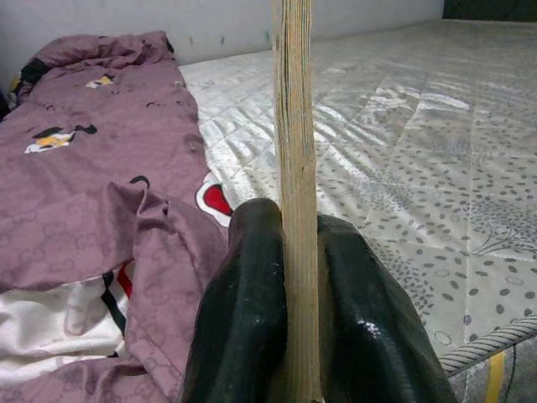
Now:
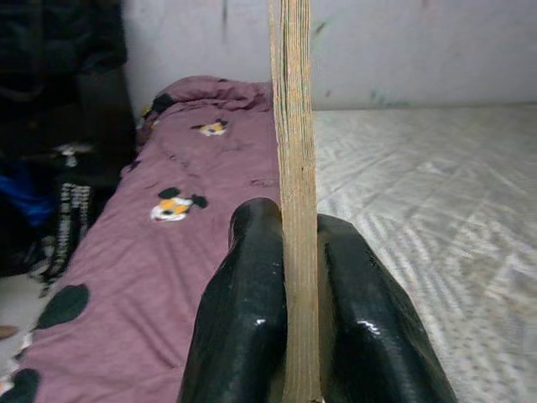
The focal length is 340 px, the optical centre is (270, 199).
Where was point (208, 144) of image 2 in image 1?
[94, 92]
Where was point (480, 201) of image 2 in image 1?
[382, 80]
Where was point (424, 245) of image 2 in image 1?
[337, 113]
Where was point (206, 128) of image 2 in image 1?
[91, 82]
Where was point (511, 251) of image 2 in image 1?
[417, 101]
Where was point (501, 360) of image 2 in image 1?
[426, 163]
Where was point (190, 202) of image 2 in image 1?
[73, 133]
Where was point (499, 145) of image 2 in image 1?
[390, 49]
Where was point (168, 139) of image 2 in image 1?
[44, 97]
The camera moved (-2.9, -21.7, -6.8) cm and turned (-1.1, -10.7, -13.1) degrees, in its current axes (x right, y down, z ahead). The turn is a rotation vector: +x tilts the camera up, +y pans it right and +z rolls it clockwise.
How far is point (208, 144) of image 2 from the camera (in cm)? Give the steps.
Match in image 1: (94, 92)
Lens distortion: small
Without the rotation = (94, 92) rotated by (1.1, 10.7, 13.1) degrees = (194, 64)
Disparity in y = 64 - 144 = -80 px
Pixels from centre = 64 - 199 = -135 px
Depth = (focal length * move down - pixels from centre * move ahead) / disparity = (340 * (-21.7) - (-135) * (-6.8)) / (-80) = (-7378 - 918) / (-80) = -8296 / (-80) = 103.7 cm
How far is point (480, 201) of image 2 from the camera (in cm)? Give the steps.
Match in image 1: (382, 80)
Lens distortion: small
Without the rotation = (382, 80) rotated by (1.1, 10.7, 13.1) degrees = (487, 100)
Disparity in y = 100 - 201 = -101 px
Pixels from centre = 100 - 199 = -99 px
Depth = (focal length * move down - pixels from centre * move ahead) / disparity = (340 * (-21.7) - (-99) * (-6.8)) / (-101) = (-7378 - 673.2) / (-101) = -8051.2 / (-101) = 79.7 cm
